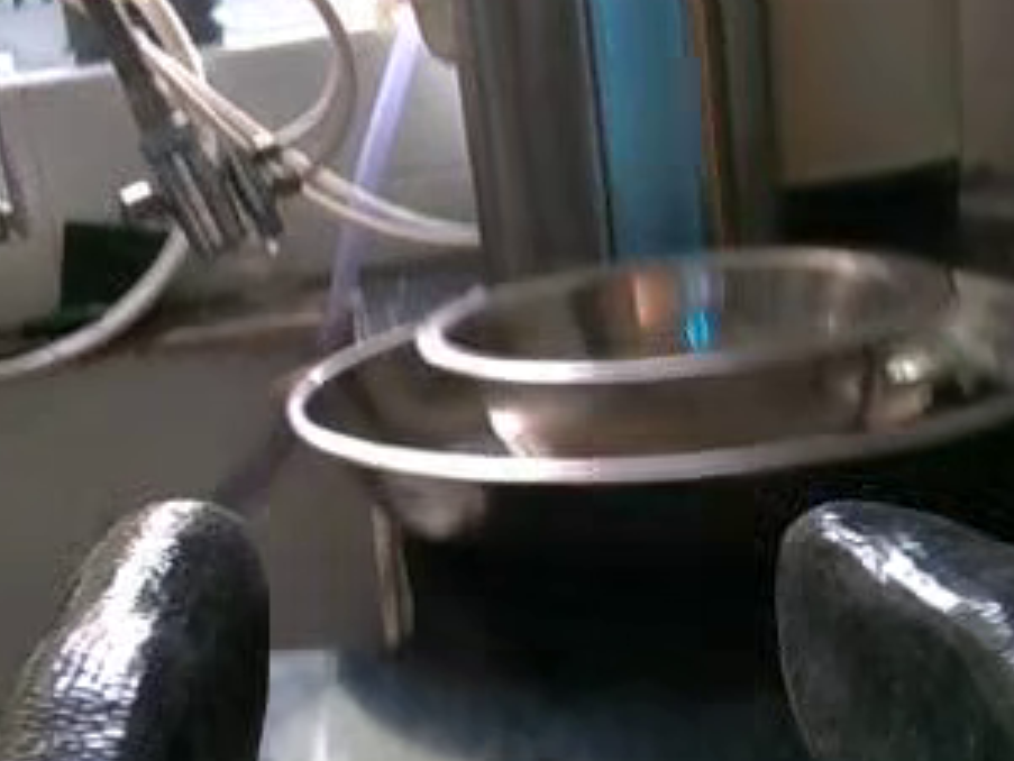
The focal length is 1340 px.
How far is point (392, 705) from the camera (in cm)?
25.2
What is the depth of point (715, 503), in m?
0.244
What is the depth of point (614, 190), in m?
0.467
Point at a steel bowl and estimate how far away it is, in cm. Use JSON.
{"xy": [800, 304], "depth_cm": 34.5}
